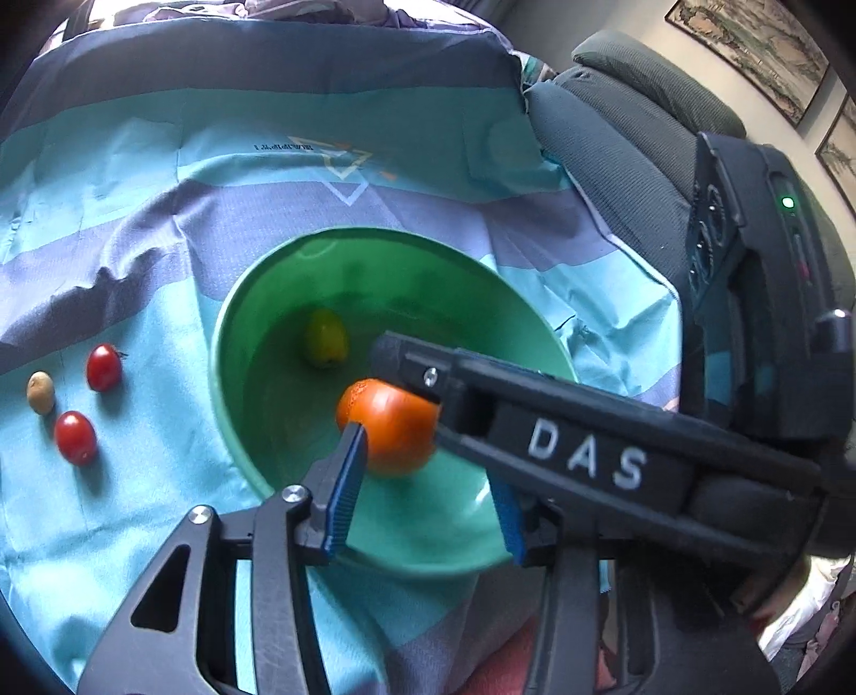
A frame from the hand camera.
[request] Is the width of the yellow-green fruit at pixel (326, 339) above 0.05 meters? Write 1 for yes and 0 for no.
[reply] 0
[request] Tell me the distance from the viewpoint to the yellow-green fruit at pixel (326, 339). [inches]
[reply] 7.9 inches.
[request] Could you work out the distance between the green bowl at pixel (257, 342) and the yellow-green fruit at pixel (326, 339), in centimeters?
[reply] 4.5 centimeters.
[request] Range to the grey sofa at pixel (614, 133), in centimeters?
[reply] 57.4 centimeters.
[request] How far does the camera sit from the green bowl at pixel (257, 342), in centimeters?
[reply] 17.2 centimeters.
